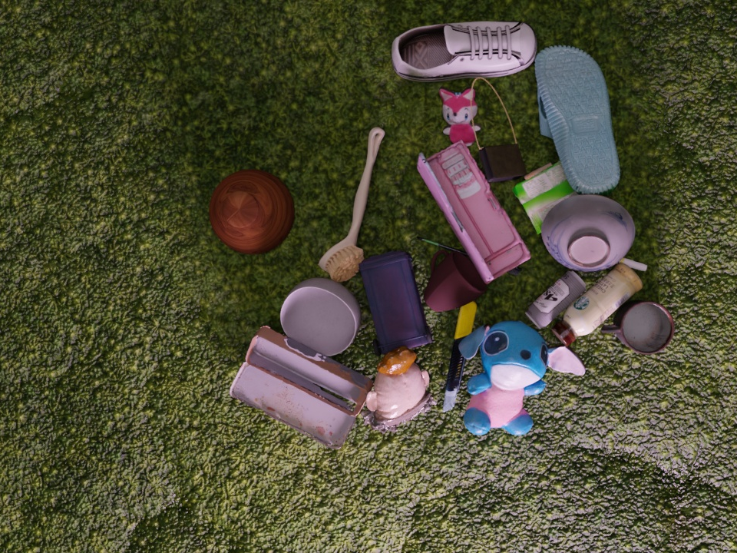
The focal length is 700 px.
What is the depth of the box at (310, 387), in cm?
119.3
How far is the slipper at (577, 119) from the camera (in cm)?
116.0
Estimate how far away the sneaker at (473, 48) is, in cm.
115.2
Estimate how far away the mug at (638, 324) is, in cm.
115.6
